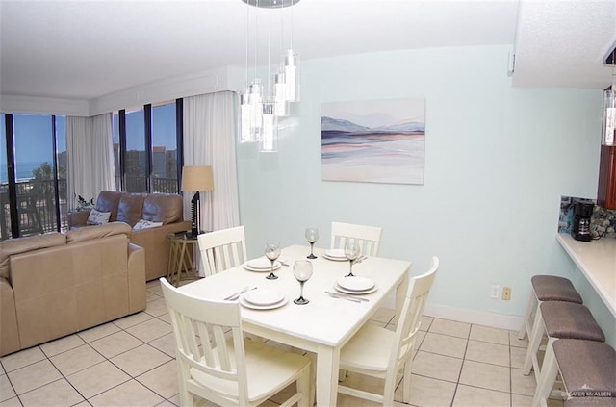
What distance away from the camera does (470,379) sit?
251 centimetres

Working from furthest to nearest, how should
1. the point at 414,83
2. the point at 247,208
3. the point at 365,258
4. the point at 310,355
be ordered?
the point at 247,208 > the point at 414,83 > the point at 365,258 > the point at 310,355

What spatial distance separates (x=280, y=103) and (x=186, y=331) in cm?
124

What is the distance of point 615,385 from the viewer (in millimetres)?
1506

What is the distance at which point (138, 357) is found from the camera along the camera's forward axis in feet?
9.16

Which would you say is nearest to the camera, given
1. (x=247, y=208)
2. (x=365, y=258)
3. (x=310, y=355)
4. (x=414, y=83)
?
(x=310, y=355)

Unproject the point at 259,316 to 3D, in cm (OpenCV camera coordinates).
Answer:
(-23, 53, 178)

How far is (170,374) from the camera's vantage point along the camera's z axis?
2.57 meters

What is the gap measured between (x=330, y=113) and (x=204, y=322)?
2.71 meters

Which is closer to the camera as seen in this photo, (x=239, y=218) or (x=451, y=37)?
(x=451, y=37)

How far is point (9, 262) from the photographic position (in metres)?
2.73

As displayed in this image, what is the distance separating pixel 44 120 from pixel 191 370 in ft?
23.2

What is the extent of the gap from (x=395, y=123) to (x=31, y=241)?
312cm

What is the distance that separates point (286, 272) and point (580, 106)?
2.55m

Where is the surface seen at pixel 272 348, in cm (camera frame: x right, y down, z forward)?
(-19, 78, 204)

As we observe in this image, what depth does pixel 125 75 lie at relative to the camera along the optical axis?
4.69 meters

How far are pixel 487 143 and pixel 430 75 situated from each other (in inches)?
30.3

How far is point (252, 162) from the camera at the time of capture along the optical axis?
172 inches

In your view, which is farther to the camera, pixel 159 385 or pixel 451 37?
pixel 451 37

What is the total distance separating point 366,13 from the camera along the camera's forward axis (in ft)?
8.47

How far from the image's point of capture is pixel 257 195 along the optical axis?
4359mm

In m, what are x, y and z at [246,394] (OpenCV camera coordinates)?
(-0.26, 0.80, 1.58)

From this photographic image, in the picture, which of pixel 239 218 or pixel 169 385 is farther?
pixel 239 218
